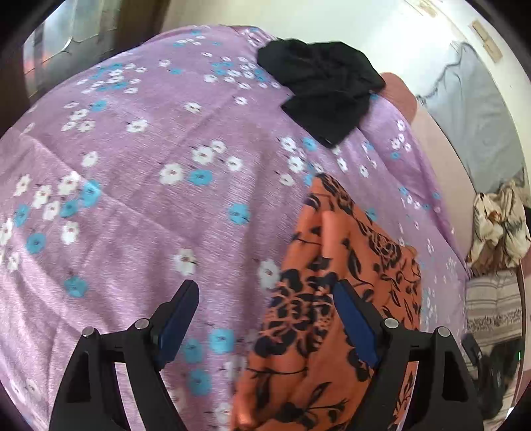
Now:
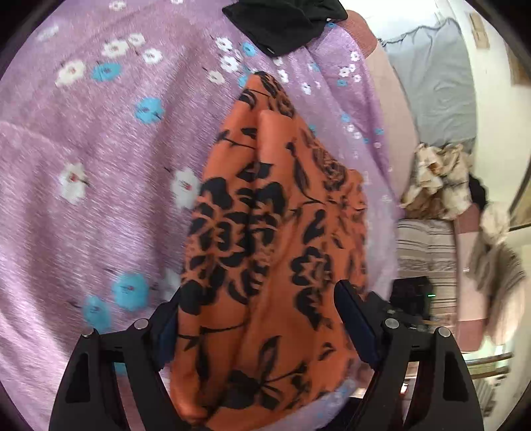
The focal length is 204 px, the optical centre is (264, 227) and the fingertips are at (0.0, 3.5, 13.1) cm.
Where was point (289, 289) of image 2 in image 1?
[342, 348]
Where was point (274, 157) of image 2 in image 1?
[332, 252]
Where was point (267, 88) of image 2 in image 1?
[328, 189]
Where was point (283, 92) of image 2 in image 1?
[341, 188]
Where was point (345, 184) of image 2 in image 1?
[400, 261]
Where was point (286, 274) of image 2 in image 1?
[340, 336]
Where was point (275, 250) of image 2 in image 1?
[332, 319]
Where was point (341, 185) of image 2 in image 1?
[396, 262]
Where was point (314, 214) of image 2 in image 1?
[362, 293]
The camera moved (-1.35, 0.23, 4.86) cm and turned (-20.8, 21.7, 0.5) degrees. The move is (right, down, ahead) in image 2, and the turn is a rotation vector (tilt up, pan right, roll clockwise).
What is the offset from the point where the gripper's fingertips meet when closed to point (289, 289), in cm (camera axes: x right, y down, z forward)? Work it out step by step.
In image 1: (342, 348)
Lens distortion: too large to triangulate
Estimated depth ≈ 11.6 cm
Right of the camera ≈ 1.4 cm
Down from the camera ≈ 3.7 cm
From the fingertips = (right, down, depth) - fingertips = (1.4, 3.7, 11.6) - (0.0, 3.5, 13.1) = (1.4, 0.2, -1.5) cm
Between the fingers? yes
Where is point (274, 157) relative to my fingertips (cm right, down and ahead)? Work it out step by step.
In image 1: (332, 252)
Lens distortion: too large to triangulate
Estimated depth ≈ 12.3 cm
Right of the camera ≈ 0.6 cm
Down from the camera ≈ -4.4 cm
From the fingertips = (right, down, depth) - fingertips = (0.6, -4.4, 12.3) - (0.0, 3.5, 13.1) = (0.6, -7.9, -0.8) cm
Between the fingers? no
